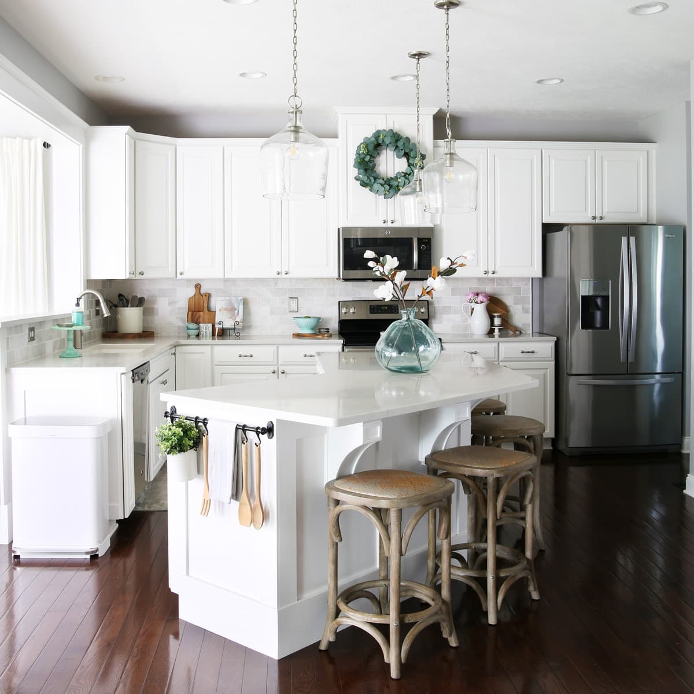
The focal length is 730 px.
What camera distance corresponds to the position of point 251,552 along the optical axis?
256 centimetres

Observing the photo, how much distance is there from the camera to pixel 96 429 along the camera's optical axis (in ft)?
11.4

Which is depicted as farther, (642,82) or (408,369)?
(642,82)

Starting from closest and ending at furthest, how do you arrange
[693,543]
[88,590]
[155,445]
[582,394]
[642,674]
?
1. [642,674]
2. [88,590]
3. [693,543]
4. [155,445]
5. [582,394]

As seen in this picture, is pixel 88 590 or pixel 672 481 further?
pixel 672 481

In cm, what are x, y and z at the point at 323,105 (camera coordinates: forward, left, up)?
(548, 18, 182)

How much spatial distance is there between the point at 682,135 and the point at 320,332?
319 centimetres

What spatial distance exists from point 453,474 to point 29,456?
2.01m

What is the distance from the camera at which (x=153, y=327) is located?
6.01 metres

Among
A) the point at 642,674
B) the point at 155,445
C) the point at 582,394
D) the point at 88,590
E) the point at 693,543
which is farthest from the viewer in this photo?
the point at 582,394

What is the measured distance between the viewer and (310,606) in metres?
2.61

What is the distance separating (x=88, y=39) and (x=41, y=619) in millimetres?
3032

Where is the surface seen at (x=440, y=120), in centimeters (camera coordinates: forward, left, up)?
(598, -77, 186)

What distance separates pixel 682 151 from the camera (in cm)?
557

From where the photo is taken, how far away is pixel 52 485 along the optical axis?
11.4 feet

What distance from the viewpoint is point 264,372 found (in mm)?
5566

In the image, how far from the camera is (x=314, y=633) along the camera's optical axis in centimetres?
262

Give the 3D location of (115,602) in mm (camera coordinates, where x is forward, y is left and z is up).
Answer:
(2949, 938, -1034)

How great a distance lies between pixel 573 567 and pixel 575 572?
0.06 meters

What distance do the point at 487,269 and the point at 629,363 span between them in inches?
51.3

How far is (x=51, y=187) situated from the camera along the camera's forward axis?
504cm

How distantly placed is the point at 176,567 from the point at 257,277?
3.24 m

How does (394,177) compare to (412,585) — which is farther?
(394,177)
